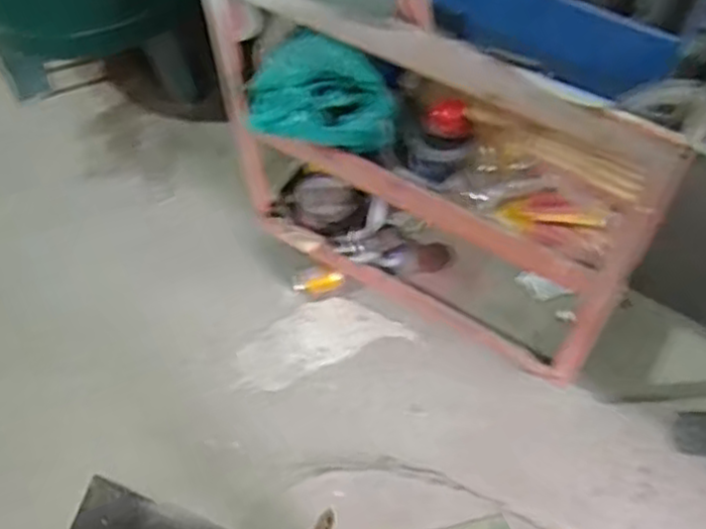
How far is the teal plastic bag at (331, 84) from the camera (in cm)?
121.4
